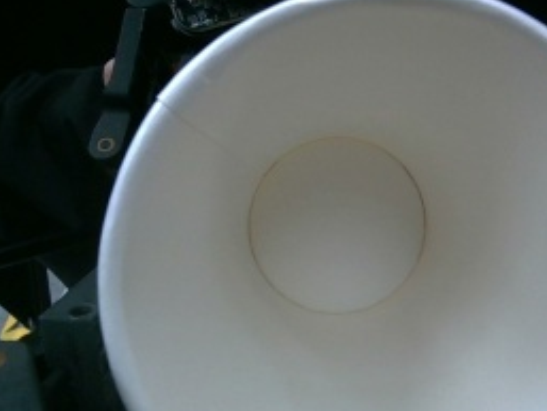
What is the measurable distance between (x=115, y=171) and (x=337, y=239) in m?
0.07

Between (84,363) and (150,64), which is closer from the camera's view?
(84,363)

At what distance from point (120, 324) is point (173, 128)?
1.02 inches

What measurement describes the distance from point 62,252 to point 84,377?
38.9cm

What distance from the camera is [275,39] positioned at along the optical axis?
64 mm

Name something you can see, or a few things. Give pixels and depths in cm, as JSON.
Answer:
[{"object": "cup", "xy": [339, 222], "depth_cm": 12.1}]

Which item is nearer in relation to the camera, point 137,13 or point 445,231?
point 445,231

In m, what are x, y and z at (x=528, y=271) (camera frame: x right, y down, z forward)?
(0.047, 0.012, 0.079)

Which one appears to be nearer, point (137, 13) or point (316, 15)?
point (316, 15)

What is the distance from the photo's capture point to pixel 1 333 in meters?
1.28

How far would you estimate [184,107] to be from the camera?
0.07 m

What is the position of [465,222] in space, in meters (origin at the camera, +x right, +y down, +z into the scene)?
(0.042, 0.004, 0.096)

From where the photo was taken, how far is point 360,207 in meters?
0.12

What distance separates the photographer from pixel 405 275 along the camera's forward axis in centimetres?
12.4

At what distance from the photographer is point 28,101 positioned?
32.6 cm

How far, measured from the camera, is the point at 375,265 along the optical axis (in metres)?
0.12

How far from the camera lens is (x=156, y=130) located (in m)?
0.06
